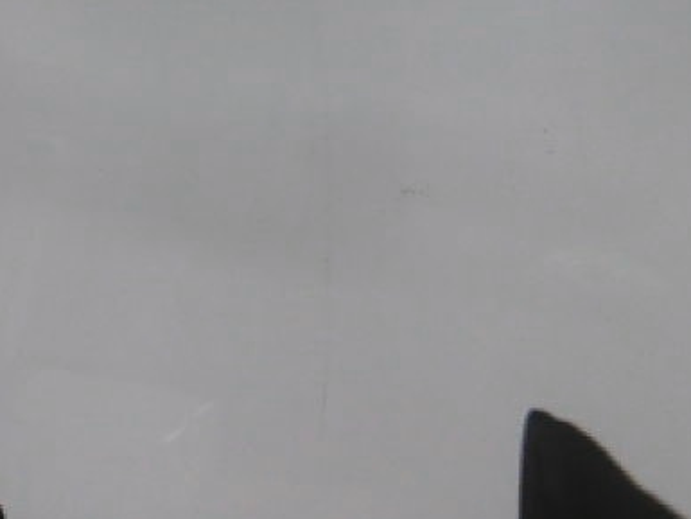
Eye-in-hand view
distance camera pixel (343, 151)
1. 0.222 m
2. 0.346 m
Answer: 2
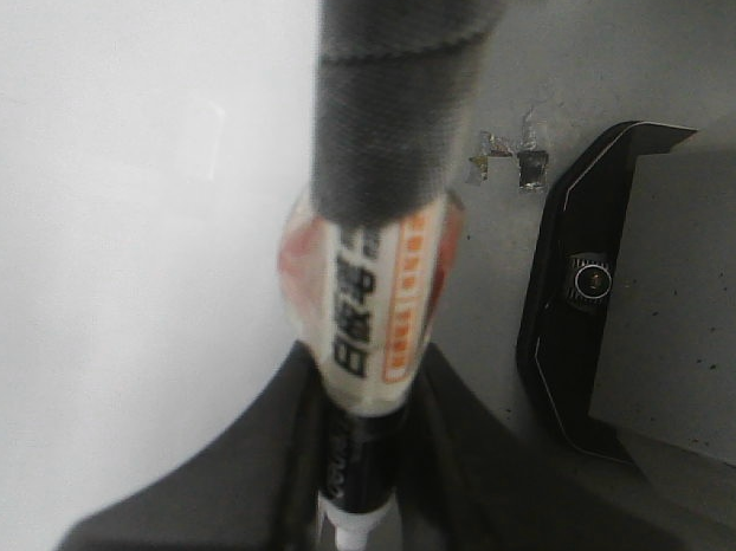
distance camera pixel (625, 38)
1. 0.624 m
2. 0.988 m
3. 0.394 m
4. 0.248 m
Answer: 2
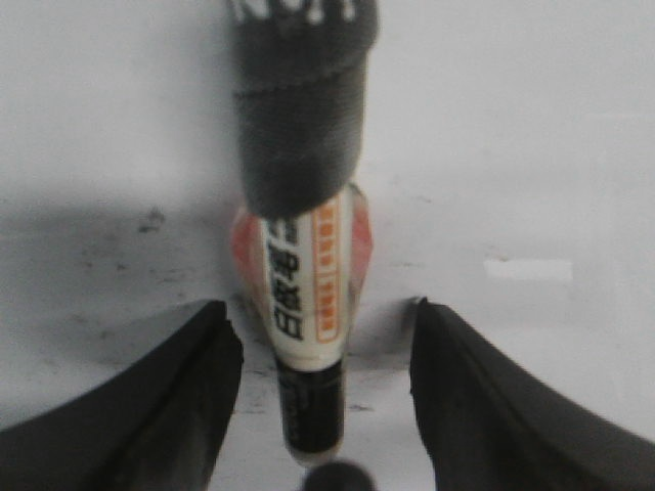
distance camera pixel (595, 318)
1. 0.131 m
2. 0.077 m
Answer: 1
